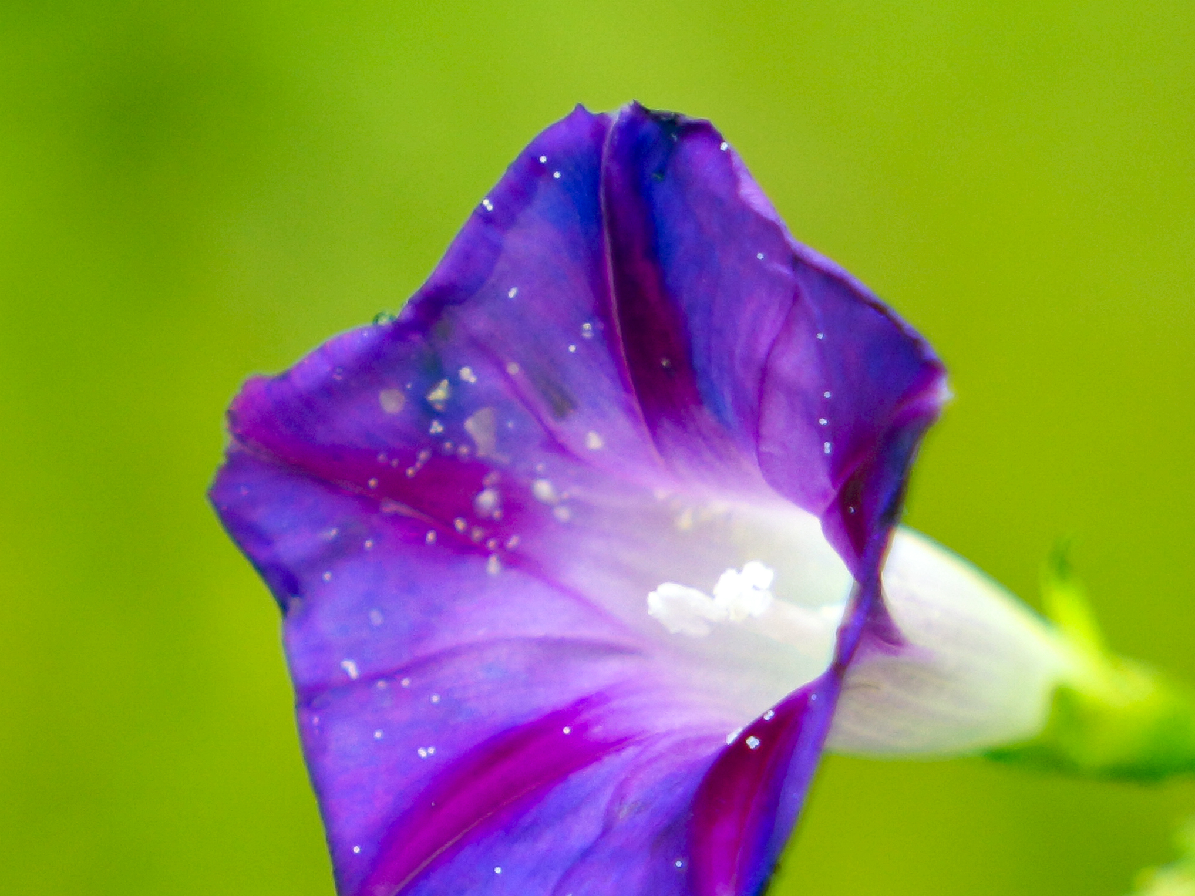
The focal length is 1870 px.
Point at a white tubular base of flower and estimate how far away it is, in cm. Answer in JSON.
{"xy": [949, 662], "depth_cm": 10.2}
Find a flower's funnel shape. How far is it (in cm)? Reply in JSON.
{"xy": [579, 563], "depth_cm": 11.0}
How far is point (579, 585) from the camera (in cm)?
10.9
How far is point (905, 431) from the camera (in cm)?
8.3
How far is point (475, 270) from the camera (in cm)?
10.2
